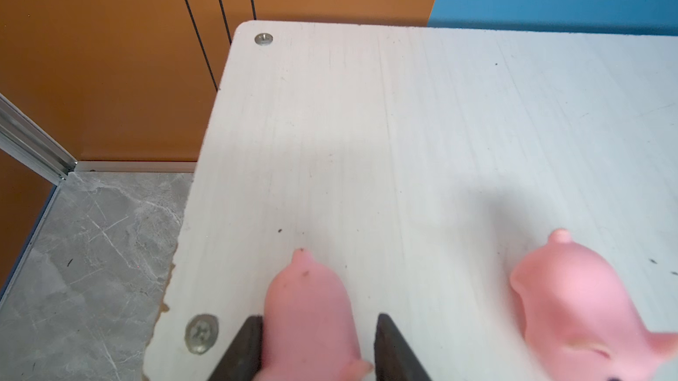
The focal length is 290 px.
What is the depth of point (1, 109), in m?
0.444
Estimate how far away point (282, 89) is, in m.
0.170
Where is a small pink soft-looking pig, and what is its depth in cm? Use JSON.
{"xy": [594, 346], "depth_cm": 8.3}
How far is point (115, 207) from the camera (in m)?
0.504
